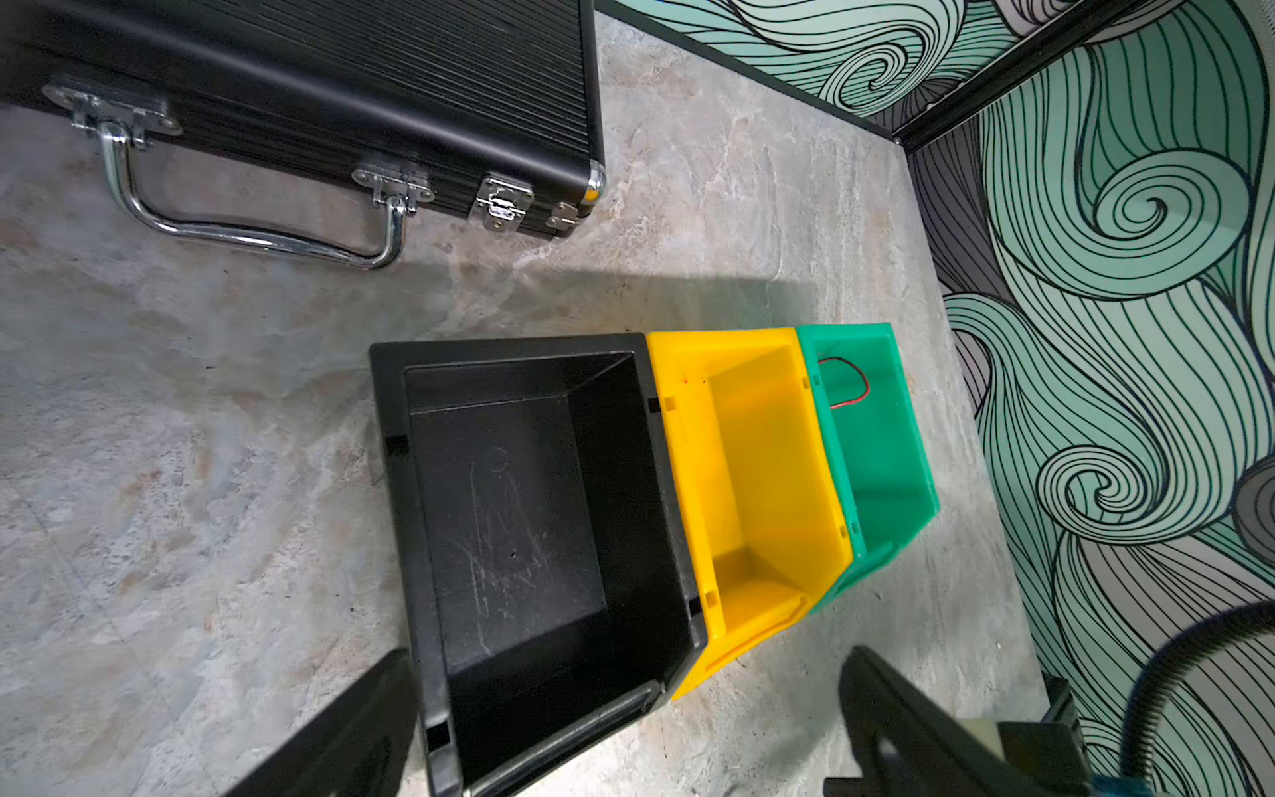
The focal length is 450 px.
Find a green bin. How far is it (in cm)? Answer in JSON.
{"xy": [874, 449], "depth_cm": 36.7}
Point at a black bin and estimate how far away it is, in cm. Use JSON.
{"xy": [555, 621], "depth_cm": 24.6}
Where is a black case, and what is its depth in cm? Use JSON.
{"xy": [307, 87], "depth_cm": 17.6}
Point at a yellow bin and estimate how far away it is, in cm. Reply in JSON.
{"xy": [764, 521], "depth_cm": 31.5}
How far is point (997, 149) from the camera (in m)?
0.596
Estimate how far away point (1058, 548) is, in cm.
58.5
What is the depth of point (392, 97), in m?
0.190
